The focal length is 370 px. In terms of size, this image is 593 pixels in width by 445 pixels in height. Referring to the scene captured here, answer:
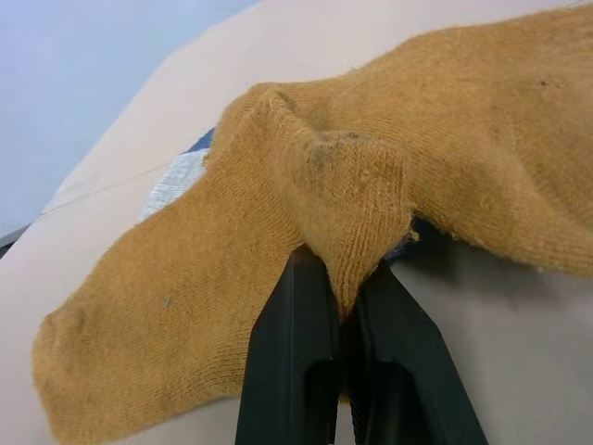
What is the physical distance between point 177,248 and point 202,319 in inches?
1.09

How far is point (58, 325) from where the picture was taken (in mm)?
133

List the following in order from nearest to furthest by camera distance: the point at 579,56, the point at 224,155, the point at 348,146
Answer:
the point at 348,146, the point at 579,56, the point at 224,155

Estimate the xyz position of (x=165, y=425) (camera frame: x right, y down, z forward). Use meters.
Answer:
(-0.042, 0.063, 0.113)

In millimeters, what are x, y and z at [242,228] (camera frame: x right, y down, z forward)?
(-17, 1, 113)

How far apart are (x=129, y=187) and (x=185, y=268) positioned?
0.232 meters

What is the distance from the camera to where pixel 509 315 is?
0.093 metres

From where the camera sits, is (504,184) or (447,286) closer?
(504,184)

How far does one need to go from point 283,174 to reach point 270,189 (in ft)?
0.036

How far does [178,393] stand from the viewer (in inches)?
4.21

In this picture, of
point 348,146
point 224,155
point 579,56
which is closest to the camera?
point 348,146

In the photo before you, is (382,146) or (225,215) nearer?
(382,146)

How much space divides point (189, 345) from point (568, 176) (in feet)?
0.354

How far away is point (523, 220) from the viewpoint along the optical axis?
7.4 cm

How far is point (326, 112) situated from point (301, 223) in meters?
0.049

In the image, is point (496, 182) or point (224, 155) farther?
point (224, 155)

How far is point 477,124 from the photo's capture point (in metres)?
0.090

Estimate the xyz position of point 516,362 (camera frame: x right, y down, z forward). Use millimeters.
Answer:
(53, 34, 87)

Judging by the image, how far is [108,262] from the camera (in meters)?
0.138

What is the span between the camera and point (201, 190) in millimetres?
125

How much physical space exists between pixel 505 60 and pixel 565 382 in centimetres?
8.4

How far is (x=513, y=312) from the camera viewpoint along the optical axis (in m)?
0.093

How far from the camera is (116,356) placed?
123 mm
